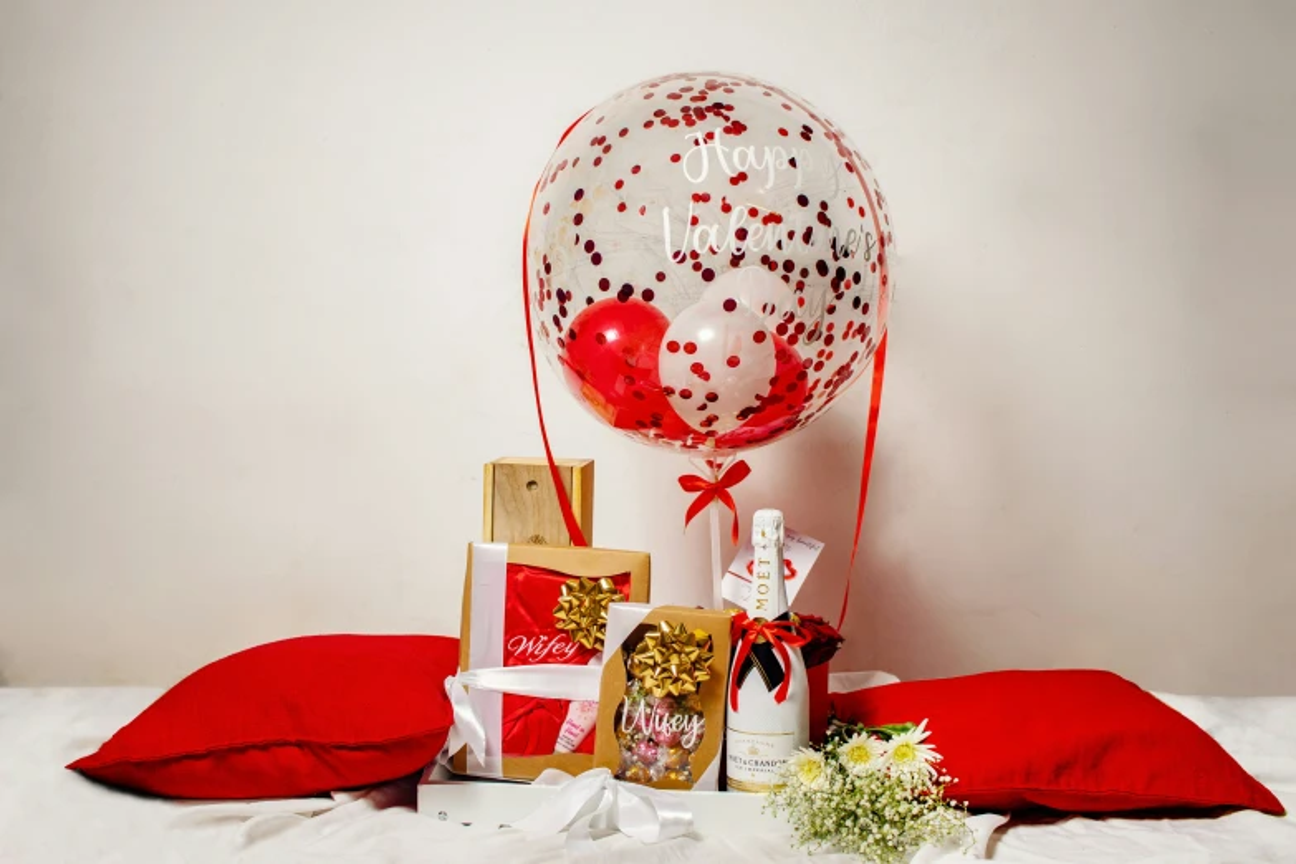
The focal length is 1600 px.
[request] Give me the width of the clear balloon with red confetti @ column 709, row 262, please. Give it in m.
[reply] 0.40 m or so.
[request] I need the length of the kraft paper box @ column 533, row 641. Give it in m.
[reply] I'd say 0.26 m.
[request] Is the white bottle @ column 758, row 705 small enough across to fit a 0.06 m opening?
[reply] No
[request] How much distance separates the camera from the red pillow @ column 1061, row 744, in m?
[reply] That's 1.69 m.
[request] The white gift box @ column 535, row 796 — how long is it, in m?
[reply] Around 0.40 m, longest side.
